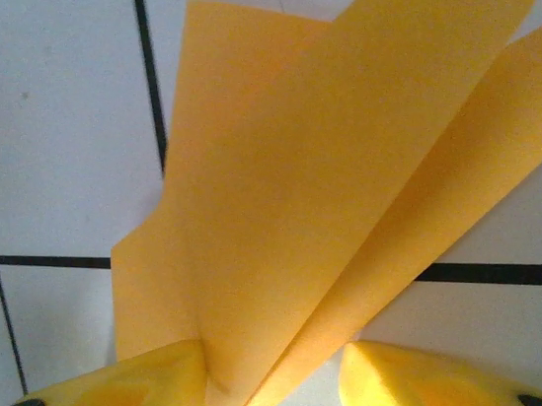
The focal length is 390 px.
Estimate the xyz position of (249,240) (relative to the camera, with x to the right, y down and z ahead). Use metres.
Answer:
(-0.005, 0.009, 0.090)

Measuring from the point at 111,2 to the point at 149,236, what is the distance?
6.4 cm

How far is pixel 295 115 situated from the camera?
0.261ft

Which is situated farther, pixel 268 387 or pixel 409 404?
pixel 268 387

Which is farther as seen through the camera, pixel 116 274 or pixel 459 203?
pixel 116 274

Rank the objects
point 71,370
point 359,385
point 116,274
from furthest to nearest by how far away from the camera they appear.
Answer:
point 71,370, point 116,274, point 359,385

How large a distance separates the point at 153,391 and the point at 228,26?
7.6cm

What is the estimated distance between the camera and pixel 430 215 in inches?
2.82

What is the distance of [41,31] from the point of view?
11.9 centimetres

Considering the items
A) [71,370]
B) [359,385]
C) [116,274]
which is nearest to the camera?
[359,385]

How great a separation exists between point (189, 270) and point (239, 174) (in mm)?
30

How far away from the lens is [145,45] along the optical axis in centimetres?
10.2

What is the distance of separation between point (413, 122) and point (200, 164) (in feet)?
0.164

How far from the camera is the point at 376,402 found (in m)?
0.073

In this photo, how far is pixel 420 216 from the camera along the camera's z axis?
7.2 cm

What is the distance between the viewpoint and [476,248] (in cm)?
7.4

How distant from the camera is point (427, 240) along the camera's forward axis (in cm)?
7.4

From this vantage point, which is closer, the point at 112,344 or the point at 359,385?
the point at 359,385

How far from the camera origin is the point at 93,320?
132mm

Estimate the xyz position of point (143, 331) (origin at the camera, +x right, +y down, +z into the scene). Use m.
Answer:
(-0.038, 0.038, 0.114)

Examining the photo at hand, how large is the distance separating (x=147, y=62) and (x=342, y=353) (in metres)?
0.088

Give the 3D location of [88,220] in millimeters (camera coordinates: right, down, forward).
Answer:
(-59, 6, 124)

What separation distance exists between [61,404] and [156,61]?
80 millimetres
